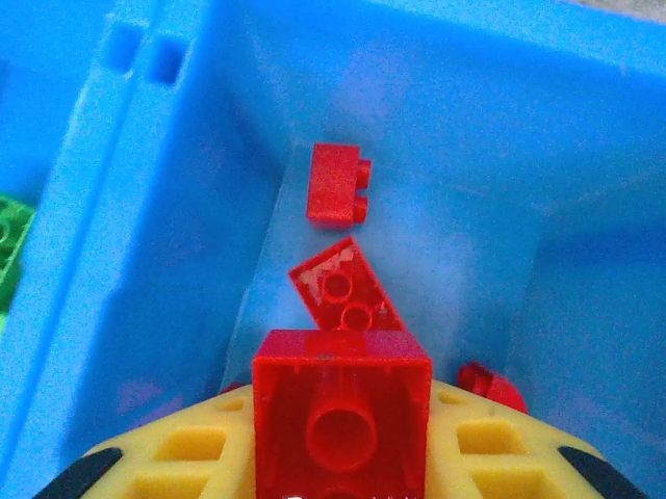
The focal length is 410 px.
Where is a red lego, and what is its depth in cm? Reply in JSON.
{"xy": [343, 397], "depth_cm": 6.5}
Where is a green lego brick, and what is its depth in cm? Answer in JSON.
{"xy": [17, 217], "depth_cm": 17.8}
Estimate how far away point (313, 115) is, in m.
0.157
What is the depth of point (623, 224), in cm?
13.3
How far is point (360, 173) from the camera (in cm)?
17.1
